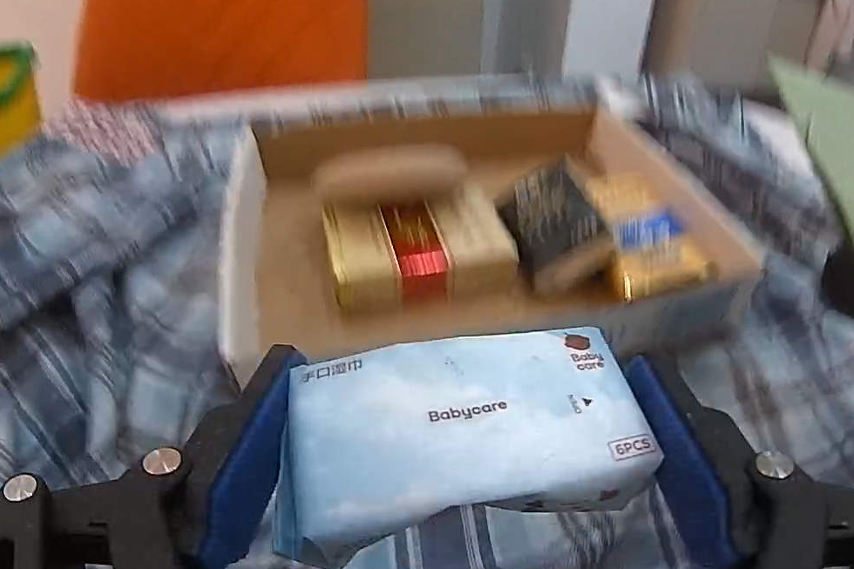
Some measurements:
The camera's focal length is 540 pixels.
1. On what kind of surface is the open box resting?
The box is resting on a rumpled plaid cloth in blue, grey and white tones.
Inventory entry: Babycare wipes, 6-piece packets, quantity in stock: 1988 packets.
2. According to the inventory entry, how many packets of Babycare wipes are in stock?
1988 packets
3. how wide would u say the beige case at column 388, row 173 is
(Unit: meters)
0.029 m.
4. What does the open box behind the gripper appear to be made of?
Cardboard
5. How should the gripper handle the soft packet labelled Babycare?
It should hold the packet with gentle, even pressure on both sides so that the soft wrapper is not crushed or torn.
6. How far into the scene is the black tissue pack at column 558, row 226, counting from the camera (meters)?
0.270 m.
